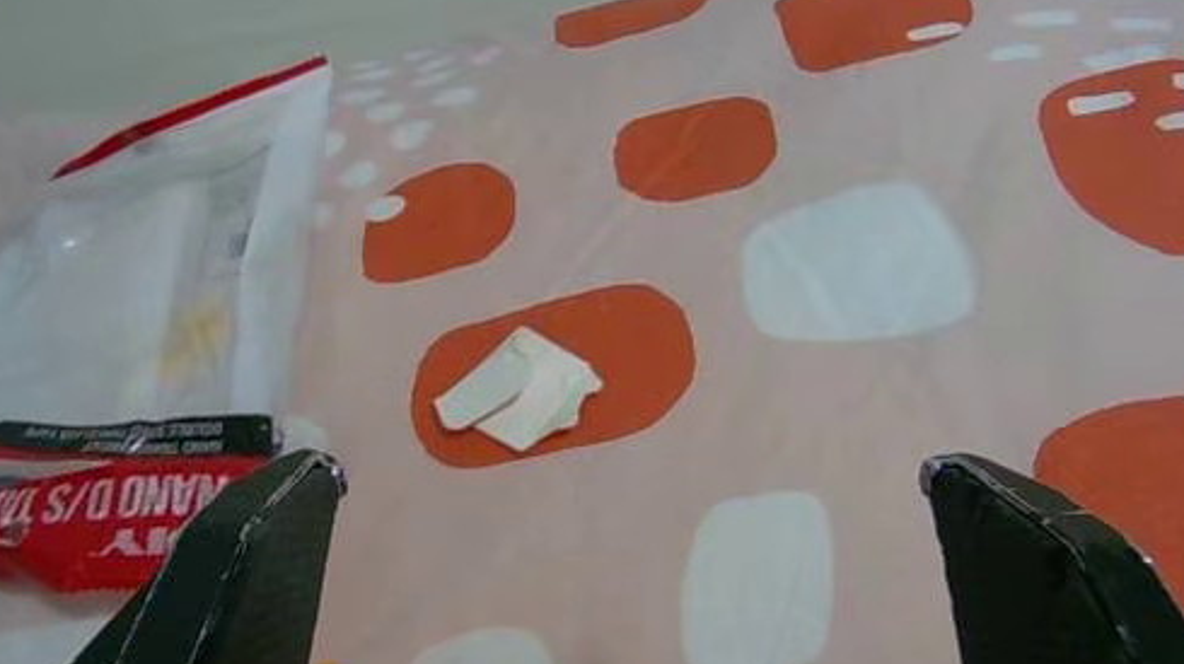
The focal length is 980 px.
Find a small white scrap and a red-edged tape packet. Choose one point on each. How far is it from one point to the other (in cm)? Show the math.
Small white scrap: at (527, 389), depth ~ 26.4 cm
Red-edged tape packet: at (66, 508), depth ~ 25.3 cm
Difference across the image ~ 12.3 cm
Depth difference = 26.4 - 25.3 = 1.1 cm
Total distance = sqrt(difference across the image**2 + depth difference**2) = sqrt(12.3**2 + 1.1**2) = 12.3 cm
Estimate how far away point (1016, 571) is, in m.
0.089
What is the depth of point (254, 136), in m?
0.314
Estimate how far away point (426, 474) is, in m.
0.260
